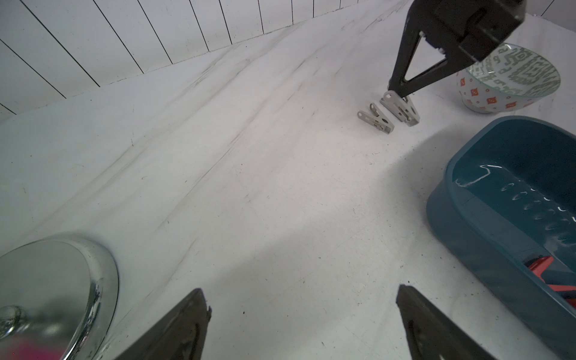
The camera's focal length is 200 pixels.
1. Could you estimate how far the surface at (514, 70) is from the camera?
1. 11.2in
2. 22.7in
1.
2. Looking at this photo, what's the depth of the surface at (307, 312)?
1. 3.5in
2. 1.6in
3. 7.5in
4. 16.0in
3.
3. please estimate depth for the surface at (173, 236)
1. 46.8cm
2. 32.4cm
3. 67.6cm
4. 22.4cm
4.
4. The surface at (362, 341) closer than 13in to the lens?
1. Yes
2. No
1.
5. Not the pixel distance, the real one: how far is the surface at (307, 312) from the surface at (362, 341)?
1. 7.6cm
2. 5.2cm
2.
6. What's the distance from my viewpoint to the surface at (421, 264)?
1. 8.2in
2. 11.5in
1.
